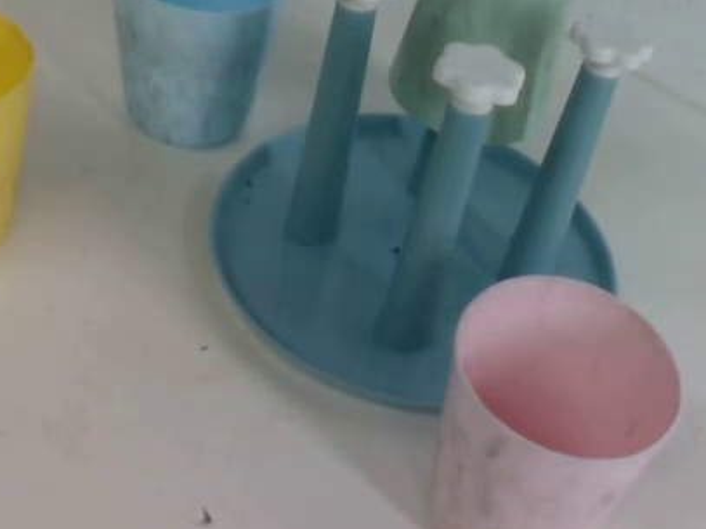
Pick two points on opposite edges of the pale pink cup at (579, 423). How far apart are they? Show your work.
Physical size ≈ 7.2 cm
Edges: (445, 405), (669, 435)
Size in the image = sqrt((669 - 445)^2 + (435 - 405)^2) = 226 px
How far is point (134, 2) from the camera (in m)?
0.454
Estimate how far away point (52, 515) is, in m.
0.352
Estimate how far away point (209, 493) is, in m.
0.373
